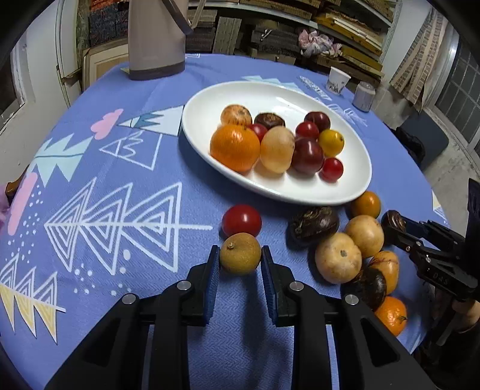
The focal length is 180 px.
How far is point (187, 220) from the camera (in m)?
0.155
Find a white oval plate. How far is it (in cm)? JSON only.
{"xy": [200, 118], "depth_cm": 21.2}
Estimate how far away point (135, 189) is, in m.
0.163
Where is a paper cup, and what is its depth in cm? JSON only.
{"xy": [337, 77], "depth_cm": 41.8}
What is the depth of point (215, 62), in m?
0.431
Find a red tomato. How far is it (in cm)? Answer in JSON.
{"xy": [240, 218], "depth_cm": 13.7}
